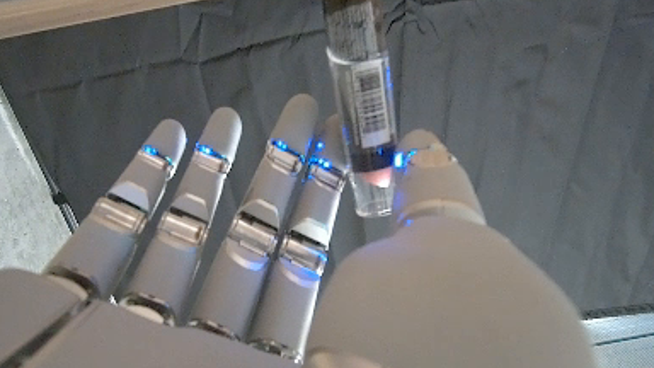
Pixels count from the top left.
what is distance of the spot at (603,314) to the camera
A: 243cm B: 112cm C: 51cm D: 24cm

B

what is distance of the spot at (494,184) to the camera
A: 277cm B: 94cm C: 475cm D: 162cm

B

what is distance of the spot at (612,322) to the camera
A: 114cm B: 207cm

A

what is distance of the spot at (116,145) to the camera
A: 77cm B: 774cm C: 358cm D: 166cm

A

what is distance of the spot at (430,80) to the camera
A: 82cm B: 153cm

A

